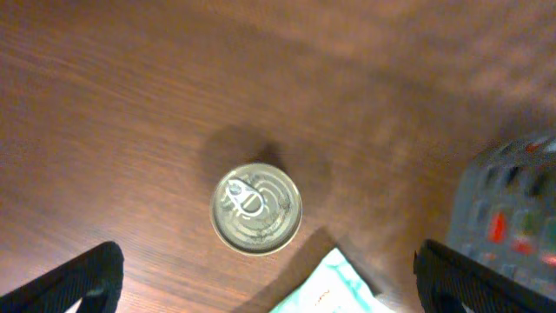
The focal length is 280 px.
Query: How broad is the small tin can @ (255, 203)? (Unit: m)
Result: About 0.077 m.
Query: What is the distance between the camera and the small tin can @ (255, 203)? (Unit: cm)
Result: Its depth is about 23.7 cm.
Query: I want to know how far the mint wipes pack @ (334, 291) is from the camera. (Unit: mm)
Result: Roughly 244 mm.
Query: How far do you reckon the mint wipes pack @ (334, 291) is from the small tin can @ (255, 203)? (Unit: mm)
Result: I get 104 mm.
